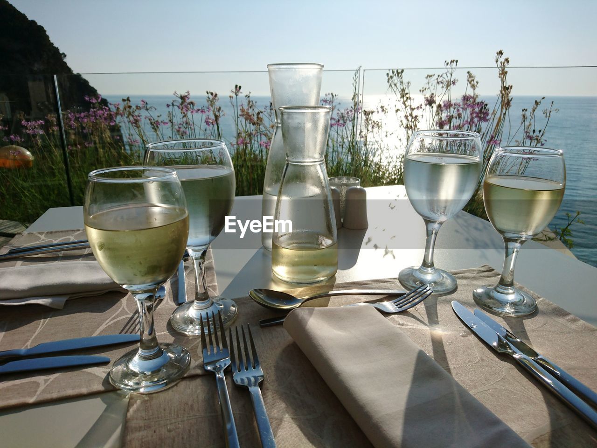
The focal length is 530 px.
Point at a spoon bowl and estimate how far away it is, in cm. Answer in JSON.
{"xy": [275, 299], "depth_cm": 50.9}
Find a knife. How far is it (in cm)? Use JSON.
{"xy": [47, 246], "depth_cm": 62.7}
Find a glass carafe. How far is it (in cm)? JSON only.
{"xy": [287, 94], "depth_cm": 60.7}
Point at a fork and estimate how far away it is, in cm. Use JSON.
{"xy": [379, 306], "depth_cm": 50.6}
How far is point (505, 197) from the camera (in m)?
0.505
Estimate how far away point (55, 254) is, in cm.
63.2
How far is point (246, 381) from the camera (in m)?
0.395
